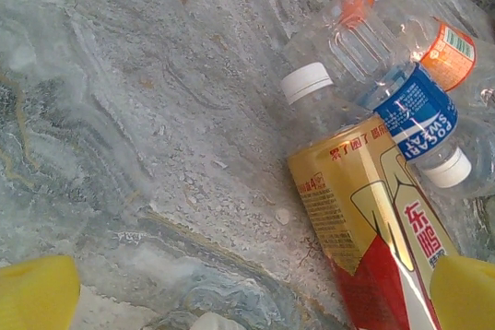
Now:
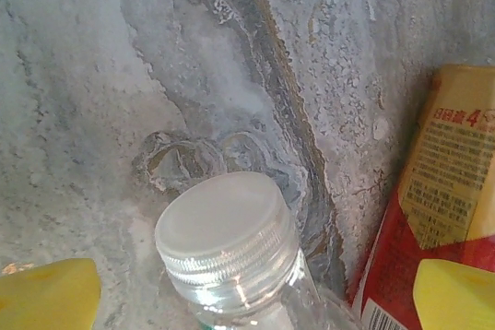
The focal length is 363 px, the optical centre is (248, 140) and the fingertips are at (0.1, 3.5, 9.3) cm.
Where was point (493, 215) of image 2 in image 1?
[362, 231]
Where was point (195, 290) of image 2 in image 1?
out of view
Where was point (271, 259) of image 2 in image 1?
out of view
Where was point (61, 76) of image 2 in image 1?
out of view
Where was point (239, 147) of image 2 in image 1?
[196, 299]
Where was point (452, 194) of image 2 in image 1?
[338, 233]
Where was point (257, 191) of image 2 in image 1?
[206, 326]
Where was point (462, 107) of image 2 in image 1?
[305, 180]
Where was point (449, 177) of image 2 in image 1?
[330, 223]
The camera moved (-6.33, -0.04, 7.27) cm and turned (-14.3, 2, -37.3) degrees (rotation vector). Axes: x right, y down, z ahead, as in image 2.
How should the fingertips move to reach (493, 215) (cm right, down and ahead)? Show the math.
Match in image 1: (362, 231)
Lens distortion: small
Corrected for the turn = (362, 231) rotated by (14.3, -2, 37.3) degrees = (298, 187)
Parallax in x = 298 - 493 = -195 px
Pixels from centre = 298 - 248 = 50 px
Depth = (focal length * move right - pixels from centre * move ahead) / parallax = (363 * (-6.33) - 50 * 7.27) / (-195) = (-2297.79 - 363.5) / (-195) = -2661.29 / (-195) = 13.6 cm
Right of the camera = (x - centre x) * depth / focal length = (493 - 248) * 13.6 / 363 = 9.2 cm
Down from the camera = (y - centre y) * depth / focal length = (215 - 140) * 13.6 / 363 = 2.8 cm
Offset = (right, down, depth) - fingertips = (9.2, 2.8, 13.6) - (0.1, 3.5, 9.3) = (9.1, -0.7, 4.3) cm
Would closing now pinch that exact spot? no
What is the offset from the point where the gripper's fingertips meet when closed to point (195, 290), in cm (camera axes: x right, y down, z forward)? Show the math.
Match in image 1: out of view, so can't triangulate
Depth by eye: about 9.8 cm
Right of the camera = (x - centre x) * depth / focal length = (195 - 248) * 9.8 / 363 = -1.4 cm
Down from the camera = (y - centre y) * depth / focal length = (290 - 140) * 9.8 / 363 = 4.0 cm
Offset = (right, down, depth) - fingertips = (-1.4, 4.0, 9.8) - (0.1, 3.5, 9.3) = (-1.5, 0.5, 0.5) cm
Would closing now pinch that exact spot? yes
